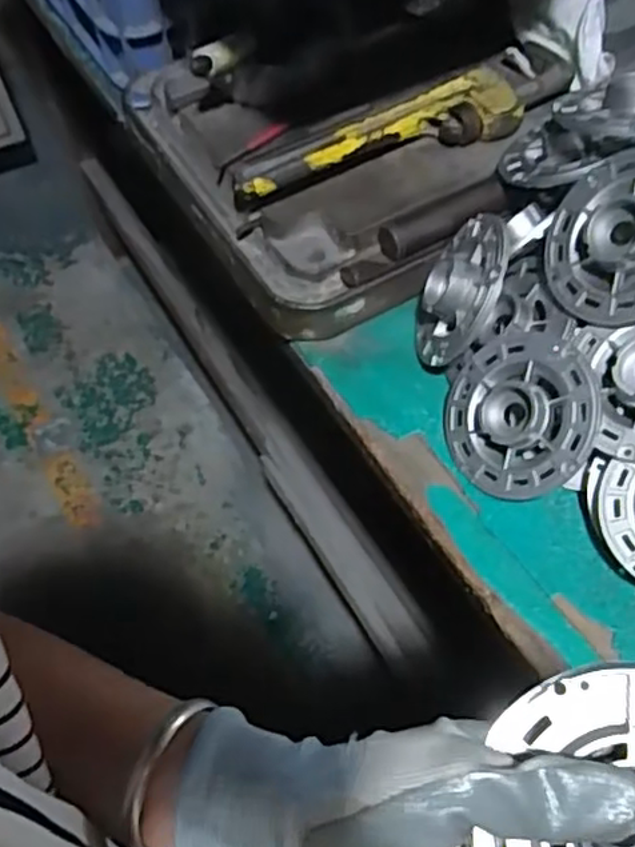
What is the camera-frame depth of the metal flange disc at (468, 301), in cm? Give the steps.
Opposite edges: (495, 215), (427, 369)
Real span across the view ≈ 12.1 cm
Span in pixels = √((495 - 427)² + (369 - 215)²) = 168 px
Focal length ≈ 780 px
Distance from the camera = focal length × real span / span in pixels = 780 × 12.1 / 168 = 56.2 cm
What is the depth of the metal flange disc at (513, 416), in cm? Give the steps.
Opposite edges: (519, 331), (519, 501)
Real span across the view ≈ 11.5 cm
Span in pixels = 501 - 331 = 170 px
Distance from the camera = focal length × real span / span in pixels = 780 × 11.5 / 170 = 52.8 cm
